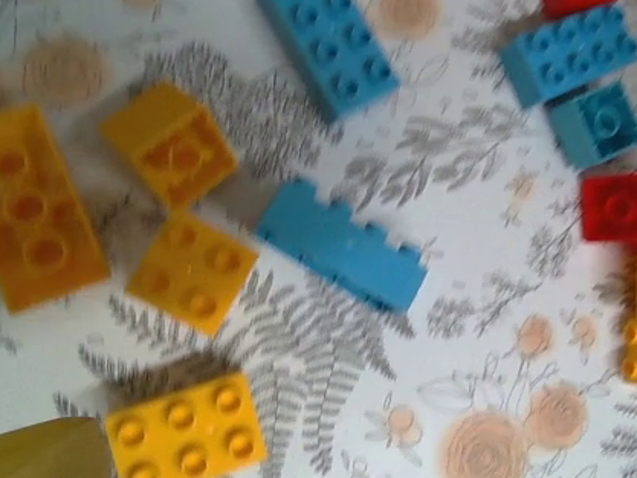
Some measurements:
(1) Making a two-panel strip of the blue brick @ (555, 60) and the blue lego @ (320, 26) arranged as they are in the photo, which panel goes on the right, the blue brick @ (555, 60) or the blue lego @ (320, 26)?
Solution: the blue brick
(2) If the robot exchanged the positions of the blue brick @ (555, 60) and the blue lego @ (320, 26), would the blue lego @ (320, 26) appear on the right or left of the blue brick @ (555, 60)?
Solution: right
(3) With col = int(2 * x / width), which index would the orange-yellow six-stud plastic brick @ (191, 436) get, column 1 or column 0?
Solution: column 0
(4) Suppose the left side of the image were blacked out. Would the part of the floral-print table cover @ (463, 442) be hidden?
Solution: no
